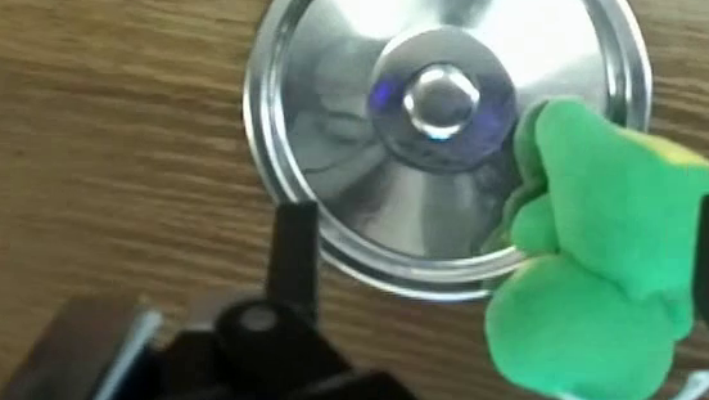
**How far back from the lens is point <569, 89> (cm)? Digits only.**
22.7

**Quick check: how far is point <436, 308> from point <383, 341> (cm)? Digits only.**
1.6

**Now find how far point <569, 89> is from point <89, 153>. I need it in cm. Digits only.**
12.5

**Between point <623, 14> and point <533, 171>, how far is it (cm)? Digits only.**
4.3

